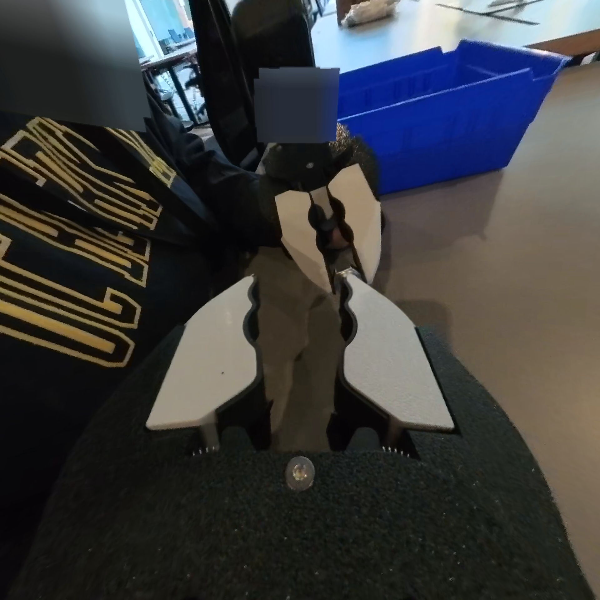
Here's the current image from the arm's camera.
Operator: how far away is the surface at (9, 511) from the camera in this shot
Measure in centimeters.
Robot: The surface at (9, 511) is at a depth of 11.8 cm.
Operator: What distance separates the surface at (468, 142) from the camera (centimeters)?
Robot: Seen from the camera, the surface at (468, 142) lies at a depth of 28.9 cm.
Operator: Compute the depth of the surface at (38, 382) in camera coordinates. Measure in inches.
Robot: The estimated depth of the surface at (38, 382) from the camera is 4.8 in.
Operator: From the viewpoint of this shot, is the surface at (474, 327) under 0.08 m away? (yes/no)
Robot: no
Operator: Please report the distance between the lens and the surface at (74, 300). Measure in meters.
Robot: The distance between the lens and the surface at (74, 300) is 0.140 m.
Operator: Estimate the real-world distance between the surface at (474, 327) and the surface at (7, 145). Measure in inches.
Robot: The vector from the surface at (474, 327) to the surface at (7, 145) has a length of 12.9 in.
